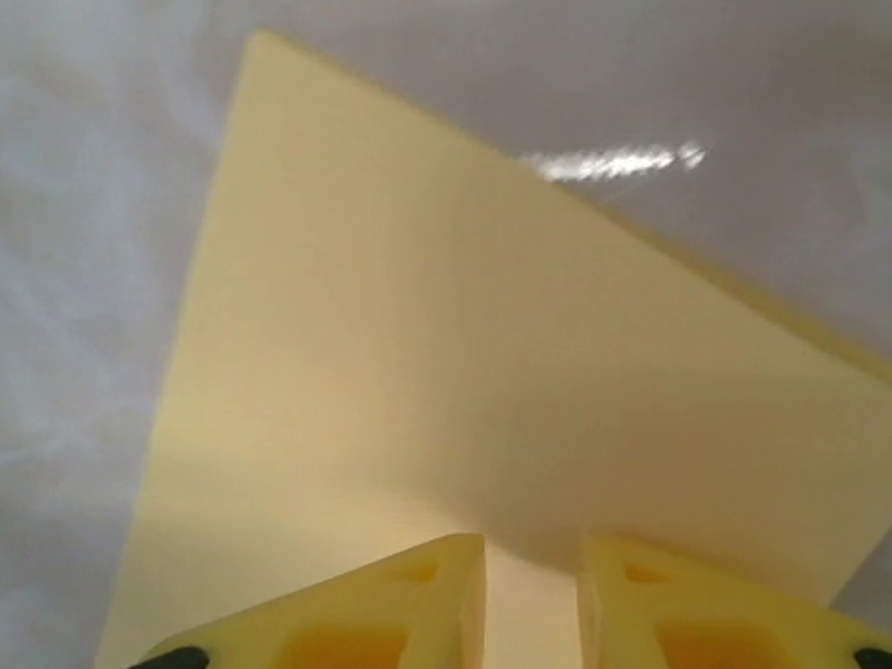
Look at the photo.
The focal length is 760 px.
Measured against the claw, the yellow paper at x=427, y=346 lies left.
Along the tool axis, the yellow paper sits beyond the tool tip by 0.7 inches.
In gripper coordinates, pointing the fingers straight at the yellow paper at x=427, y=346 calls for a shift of 0.5 inches to the left and 0.9 inches up.
